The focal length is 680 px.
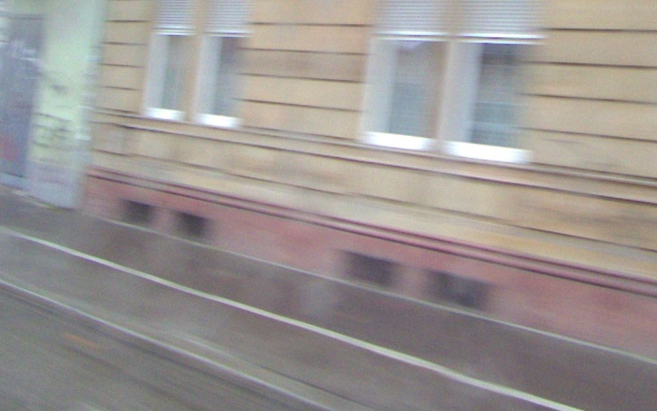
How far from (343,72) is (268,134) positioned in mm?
1291

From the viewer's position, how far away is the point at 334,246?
7.67m

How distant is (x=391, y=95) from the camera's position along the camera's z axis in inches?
316

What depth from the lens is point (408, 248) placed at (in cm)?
712

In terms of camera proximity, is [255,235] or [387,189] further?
[255,235]

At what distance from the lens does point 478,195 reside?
22.0 ft

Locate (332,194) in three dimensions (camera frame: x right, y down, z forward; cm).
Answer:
(6, -13, 779)

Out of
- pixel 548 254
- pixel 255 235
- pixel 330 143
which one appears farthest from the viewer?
pixel 255 235

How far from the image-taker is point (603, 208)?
5958mm

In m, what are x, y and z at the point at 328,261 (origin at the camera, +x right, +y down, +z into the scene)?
(0.02, 0.60, 7.73)

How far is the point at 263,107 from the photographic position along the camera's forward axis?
8.42 metres

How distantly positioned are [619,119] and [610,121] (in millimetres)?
104

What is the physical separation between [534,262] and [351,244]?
2085 mm

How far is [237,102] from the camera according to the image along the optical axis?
8851 millimetres

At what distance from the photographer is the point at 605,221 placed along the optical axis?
5887mm

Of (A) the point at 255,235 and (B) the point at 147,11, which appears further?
(B) the point at 147,11

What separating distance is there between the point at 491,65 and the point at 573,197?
6.24 ft

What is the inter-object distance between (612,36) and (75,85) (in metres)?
8.06

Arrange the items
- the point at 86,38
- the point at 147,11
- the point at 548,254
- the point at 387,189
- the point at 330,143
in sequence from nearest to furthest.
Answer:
1. the point at 548,254
2. the point at 387,189
3. the point at 330,143
4. the point at 147,11
5. the point at 86,38

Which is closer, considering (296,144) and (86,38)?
(296,144)

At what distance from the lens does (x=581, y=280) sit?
6038 mm

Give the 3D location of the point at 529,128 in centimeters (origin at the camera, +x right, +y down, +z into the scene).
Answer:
(196, -72, 639)

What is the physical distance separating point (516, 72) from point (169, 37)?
5375mm
